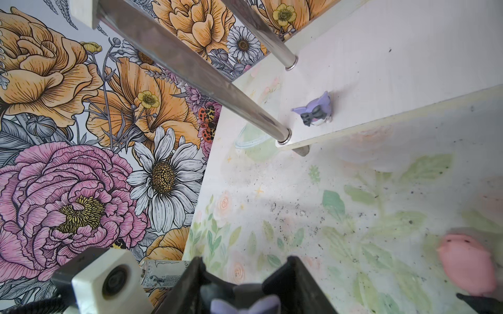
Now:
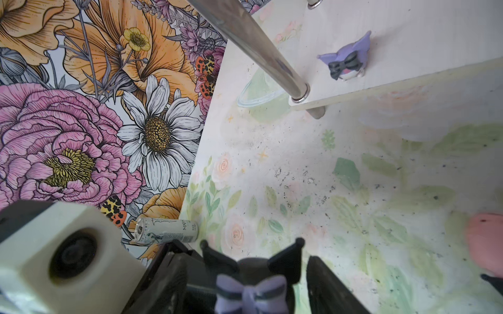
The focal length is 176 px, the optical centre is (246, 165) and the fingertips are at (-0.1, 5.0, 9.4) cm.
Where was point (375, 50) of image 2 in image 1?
[337, 101]
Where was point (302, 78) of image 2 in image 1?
[283, 125]
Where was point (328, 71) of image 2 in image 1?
[301, 119]
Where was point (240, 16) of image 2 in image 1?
[226, 87]
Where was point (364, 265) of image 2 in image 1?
[359, 296]
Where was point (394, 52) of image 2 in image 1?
[353, 103]
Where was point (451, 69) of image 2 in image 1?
[393, 115]
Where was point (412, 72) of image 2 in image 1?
[367, 118]
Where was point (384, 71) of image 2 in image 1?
[347, 117]
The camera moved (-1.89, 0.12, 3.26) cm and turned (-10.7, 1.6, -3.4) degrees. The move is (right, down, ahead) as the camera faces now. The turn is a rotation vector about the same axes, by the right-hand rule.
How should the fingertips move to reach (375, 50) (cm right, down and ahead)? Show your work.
In image 1: (337, 101)
Lens distortion: small
Corrected for the turn = (337, 101) rotated by (10.7, -1.6, 3.4) degrees = (343, 68)
Shift in x = 343 - 375 = -32 px
Pixels from centre = 343 - 246 = 97 px
Depth = (focal length * move right - pixels from centre * move ahead) / shift = (176 * (-1.89) - 97 * 3.26) / (-32) = (-332.64 - 316.22) / (-32) = -648.86 / (-32) = 20.3 cm
Right of the camera ~ 14.8 cm
Down from the camera ~ -12.4 cm
Offset = (right, down, depth) - fingertips = (14.8, -12.4, 20.3) - (-0.1, 5.0, 9.4) = (14.9, -17.4, 10.9) cm
Is that point where the fingertips would close? no
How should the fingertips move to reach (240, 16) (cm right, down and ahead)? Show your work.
In image 1: (226, 87)
Lens distortion: small, but non-square pixels can throw off triangulation
Depth by eye ~ 17.6 cm
Right of the camera ~ -0.6 cm
Down from the camera ~ -14.0 cm
Offset = (right, down, depth) - fingertips = (-0.6, -14.0, 17.6) - (-0.1, 5.0, 9.4) = (-0.5, -19.0, 8.2) cm
Is that point where the fingertips would close? no
